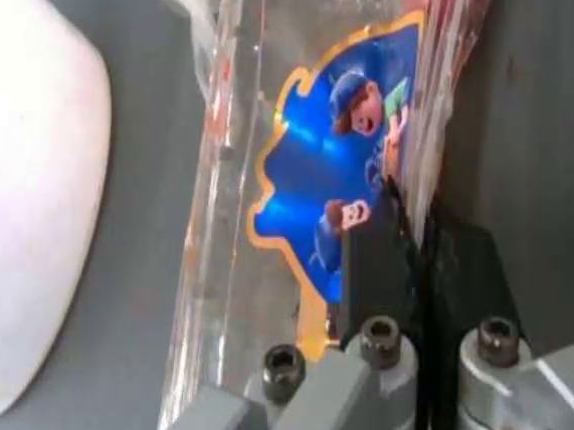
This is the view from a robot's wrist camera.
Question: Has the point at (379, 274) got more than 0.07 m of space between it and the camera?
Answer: Yes

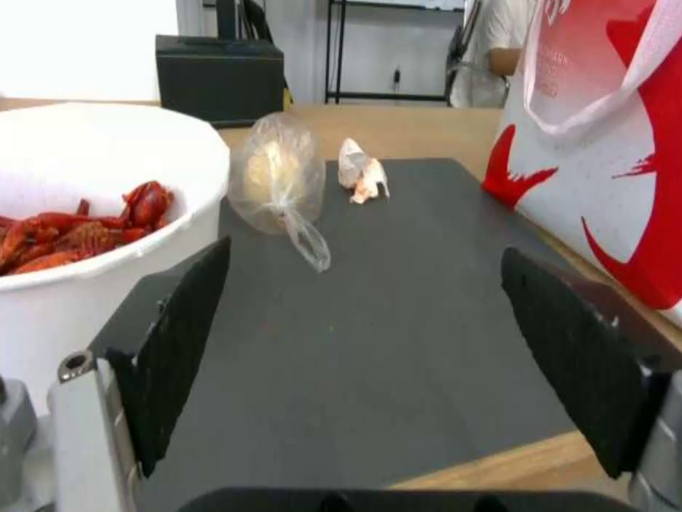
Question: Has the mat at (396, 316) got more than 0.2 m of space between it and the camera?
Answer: Yes

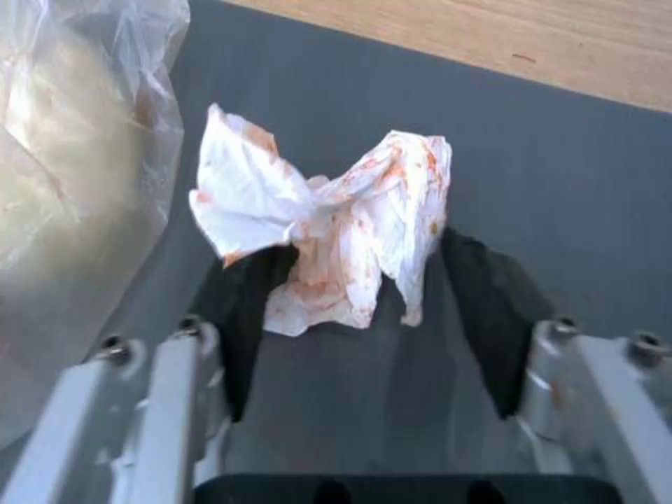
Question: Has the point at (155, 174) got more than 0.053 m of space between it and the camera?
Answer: Yes

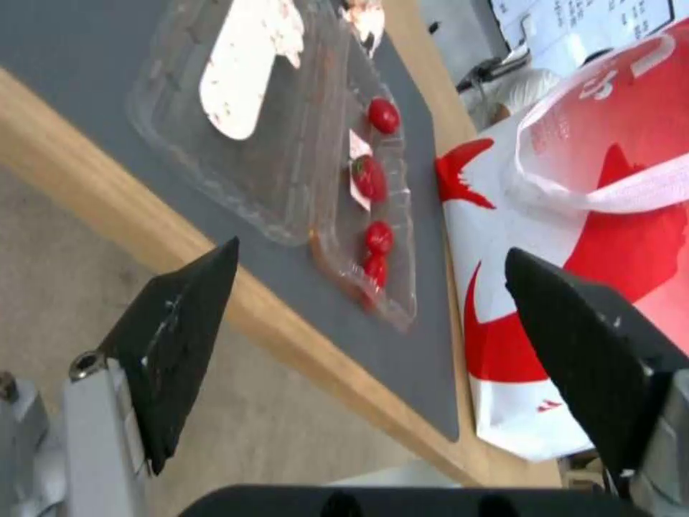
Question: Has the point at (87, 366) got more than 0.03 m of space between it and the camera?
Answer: Yes

